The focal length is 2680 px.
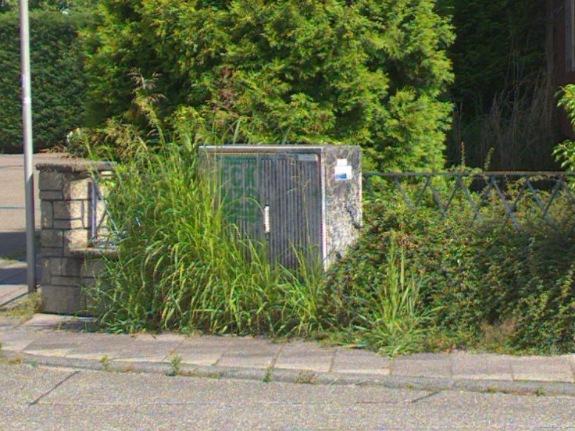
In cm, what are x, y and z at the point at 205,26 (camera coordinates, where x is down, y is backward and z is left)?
(-149, -2118, 64)

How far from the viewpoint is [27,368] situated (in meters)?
14.5

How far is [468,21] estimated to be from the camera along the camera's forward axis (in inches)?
882

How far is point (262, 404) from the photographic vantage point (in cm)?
1268

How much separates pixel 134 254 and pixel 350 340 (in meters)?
2.31

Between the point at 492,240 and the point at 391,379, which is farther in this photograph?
the point at 492,240

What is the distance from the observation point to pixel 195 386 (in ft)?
44.3

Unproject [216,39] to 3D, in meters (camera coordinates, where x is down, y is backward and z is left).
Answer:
(-1.39, -21.17, 0.57)

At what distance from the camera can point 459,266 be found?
49.8ft

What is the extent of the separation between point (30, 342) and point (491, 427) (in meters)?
4.59

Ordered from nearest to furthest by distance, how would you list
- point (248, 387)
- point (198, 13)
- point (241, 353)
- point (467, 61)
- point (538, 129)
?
point (248, 387)
point (241, 353)
point (198, 13)
point (538, 129)
point (467, 61)

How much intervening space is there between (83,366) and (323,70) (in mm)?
6768

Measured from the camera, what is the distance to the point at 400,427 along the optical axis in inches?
463

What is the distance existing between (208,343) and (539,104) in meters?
9.60

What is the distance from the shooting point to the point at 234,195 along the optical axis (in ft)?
53.2

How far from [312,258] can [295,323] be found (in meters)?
0.39

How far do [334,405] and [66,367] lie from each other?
8.36 ft

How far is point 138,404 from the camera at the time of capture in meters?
12.8

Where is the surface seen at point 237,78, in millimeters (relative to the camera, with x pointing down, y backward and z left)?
(-1081, -21204, 395)

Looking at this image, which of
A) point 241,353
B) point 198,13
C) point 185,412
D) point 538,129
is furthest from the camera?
point 538,129

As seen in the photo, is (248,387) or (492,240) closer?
(248,387)

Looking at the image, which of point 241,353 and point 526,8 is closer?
point 241,353

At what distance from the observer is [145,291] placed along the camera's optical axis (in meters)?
16.5
